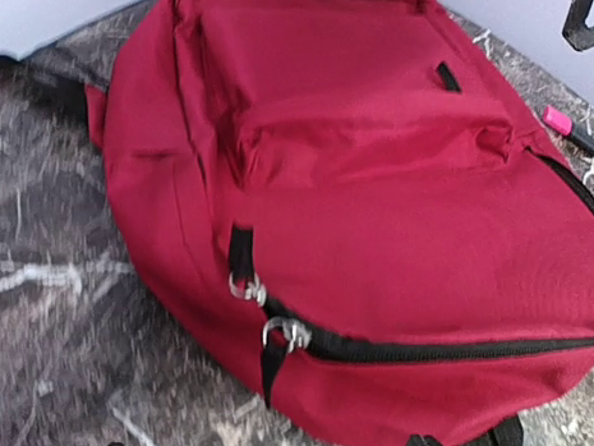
The spot at (593, 288) appears at a camera distance of 8.7 in.
The z-distance from the camera to the spot at (36, 207) is 9.9 in.
The spot at (72, 59) and the spot at (520, 364) sit about 15.7 in from each other.
Comparing the spot at (65, 334) with the spot at (507, 184), the object at greater depth is the spot at (507, 184).
Out of the spot at (72, 59) and the spot at (243, 243), closest to the camera is the spot at (243, 243).
The spot at (520, 364) sits 6.4 in from the camera.
